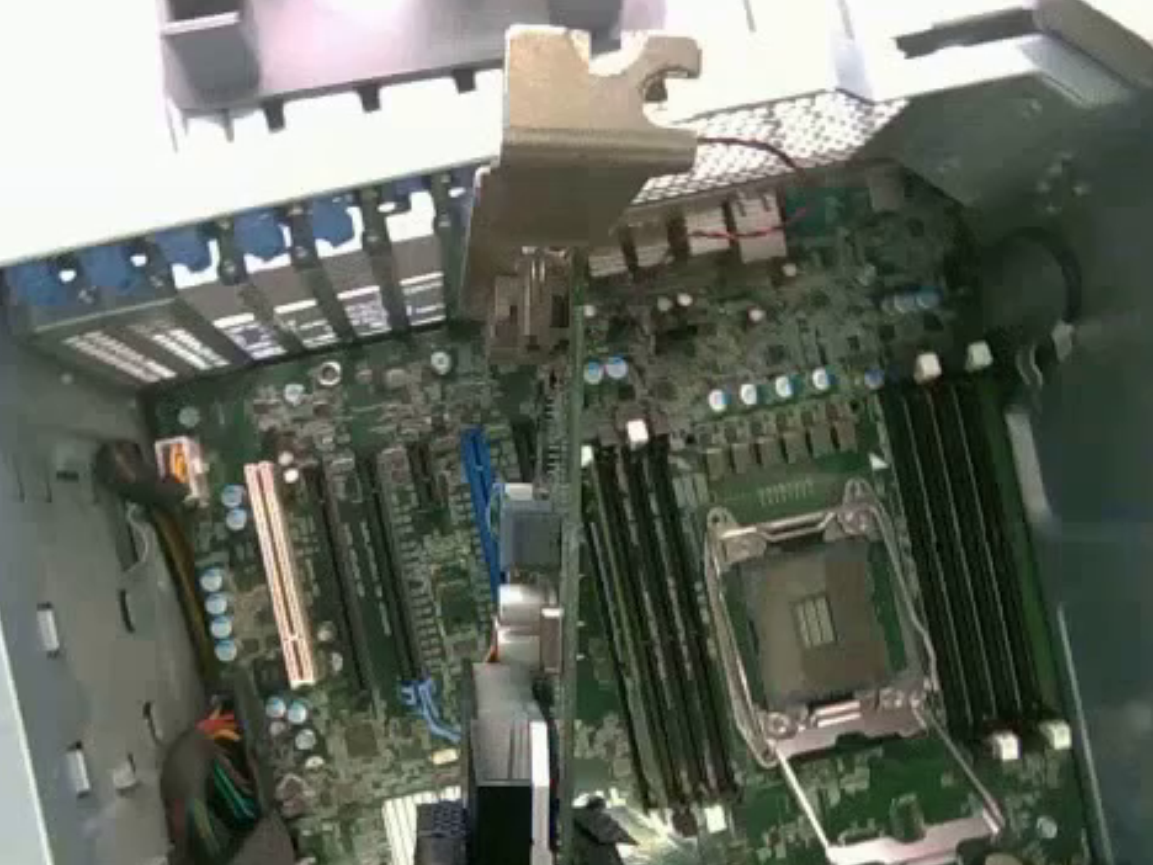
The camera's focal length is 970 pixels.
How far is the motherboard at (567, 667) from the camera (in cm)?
38.2
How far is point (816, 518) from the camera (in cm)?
38.1
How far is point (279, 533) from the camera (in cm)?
38.0
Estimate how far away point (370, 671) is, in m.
0.381
